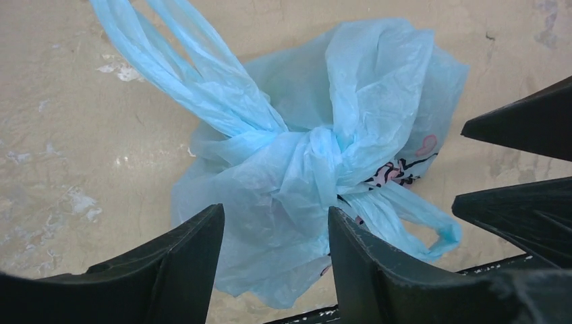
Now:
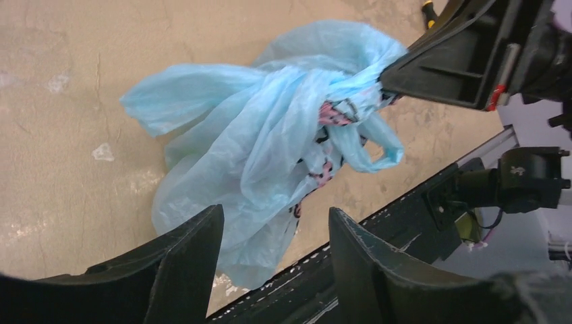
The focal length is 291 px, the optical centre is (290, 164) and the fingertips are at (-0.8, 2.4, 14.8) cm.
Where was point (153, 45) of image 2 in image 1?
[261, 40]
